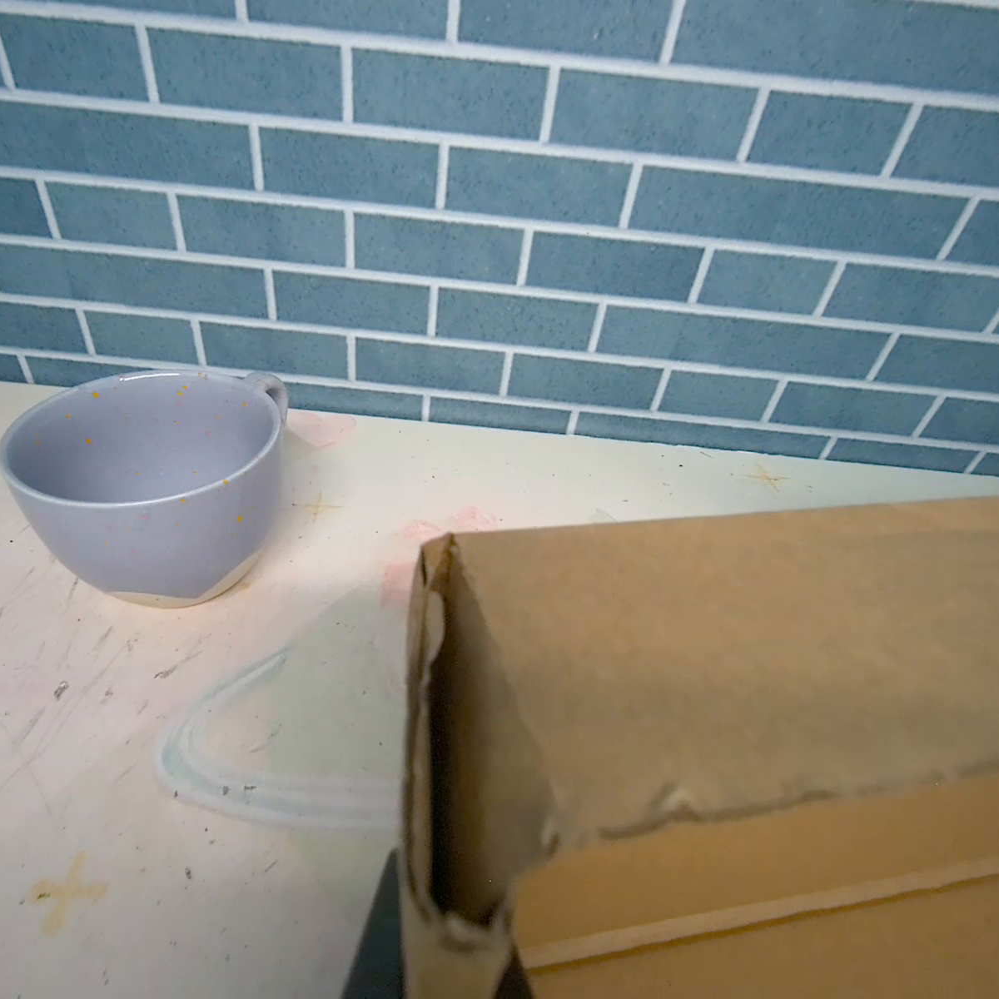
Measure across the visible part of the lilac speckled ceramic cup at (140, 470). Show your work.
True size ≈ 12.3 cm
Edge pixels: (134, 601), (145, 371)
Size in the image = sqrt((145 - 134)^2 + (601 - 371)^2) = 230 px
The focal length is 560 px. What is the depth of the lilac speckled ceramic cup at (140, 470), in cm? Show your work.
Distance from the camera = focal length * true size / size in the image = 560 * 12.3 / 230 = 29.9 cm
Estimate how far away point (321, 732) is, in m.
0.237
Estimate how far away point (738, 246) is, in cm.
39.3
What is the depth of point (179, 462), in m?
0.336
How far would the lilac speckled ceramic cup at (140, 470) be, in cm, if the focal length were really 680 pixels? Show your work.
Distance from the camera = focal length * true size / size in the image = 680 * 12.3 / 230 = 36.4 cm
